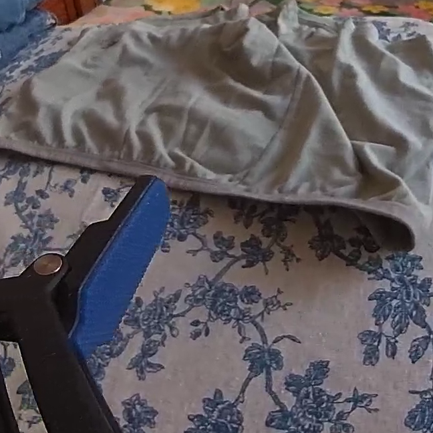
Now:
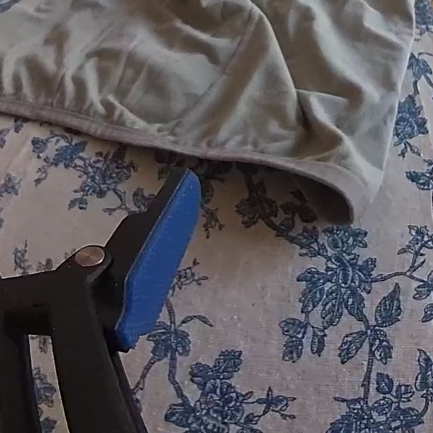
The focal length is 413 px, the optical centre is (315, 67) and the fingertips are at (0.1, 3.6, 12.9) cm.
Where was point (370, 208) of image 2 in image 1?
[424, 237]
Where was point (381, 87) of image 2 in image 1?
[421, 135]
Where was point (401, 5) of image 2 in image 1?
[430, 60]
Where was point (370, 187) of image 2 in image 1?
[425, 220]
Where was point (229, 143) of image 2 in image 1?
[299, 189]
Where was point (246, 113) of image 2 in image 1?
[310, 163]
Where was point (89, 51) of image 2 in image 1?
[147, 107]
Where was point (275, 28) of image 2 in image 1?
[322, 85]
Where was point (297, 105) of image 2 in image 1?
[353, 154]
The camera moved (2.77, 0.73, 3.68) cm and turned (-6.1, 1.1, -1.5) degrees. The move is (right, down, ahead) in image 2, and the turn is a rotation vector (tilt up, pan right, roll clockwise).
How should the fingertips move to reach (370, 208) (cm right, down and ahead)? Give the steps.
In image 1: (424, 237)
Lens distortion: too large to triangulate
Depth ≈ 18.5 cm
Right of the camera ≈ 2.6 cm
Down from the camera ≈ 6.6 cm
From the fingertips = (right, down, depth) − fingertips = (2.6, 6.6, 18.5) − (0.1, 3.6, 12.9) = (2.5, 3.0, 5.6) cm
Between the fingers? no
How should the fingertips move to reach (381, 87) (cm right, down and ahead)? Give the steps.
In image 1: (421, 135)
Lens distortion: too large to triangulate
Depth ≈ 24.1 cm
Right of the camera = (x − centre x) × depth / focal length = (381 − 315) × 24.1 / 413 = 3.9 cm
Down from the camera = (y − centre y) × depth / focal length = (87 − 67) × 24.1 / 413 = 1.2 cm
From the fingertips = (right, down, depth) − fingertips = (3.9, 1.2, 24.1) − (0.1, 3.6, 12.9) = (3.8, -2.4, 11.2) cm
Between the fingers? no
